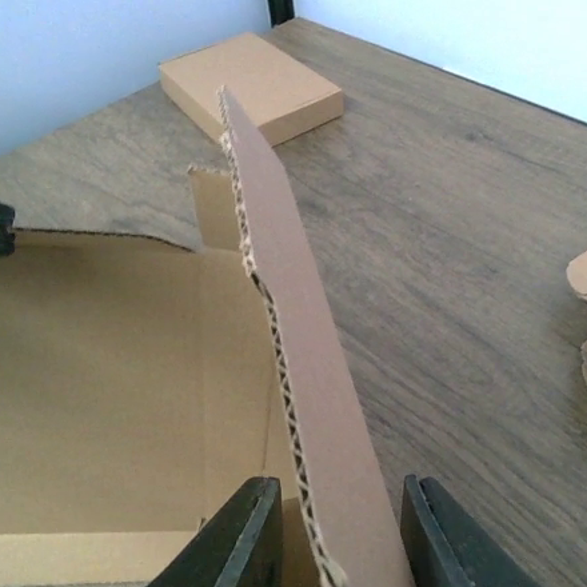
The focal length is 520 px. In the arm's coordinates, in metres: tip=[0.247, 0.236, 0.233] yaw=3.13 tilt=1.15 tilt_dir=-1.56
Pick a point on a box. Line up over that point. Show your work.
Box: at (104, 383)
Where the gripper would land: (340, 508)
Error right in the image ≈ -0.100 m
Error up in the image ≈ 0.081 m
Image right, in the arm's axes = (cos(yaw), sin(yaw)) = (cos(3.13), sin(3.13)) = (-1.000, 0.012)
Image up, in the arm's axes = (-sin(yaw), cos(yaw)) = (-0.012, -1.000)
Move = error right × image right + error up × image up = -0.100 × (-1.000, 0.012) + 0.081 × (-0.012, -1.000) = (0.099, -0.082) m
Goal = tip + move = (0.247, 0.236) + (0.099, -0.082) = (0.346, 0.154) m
Distance to move = √(0.099² + (-0.082)²) = 0.129 m
Lined up before the move (within 0.02 m)? 0.129 ≥ 0.02, so no
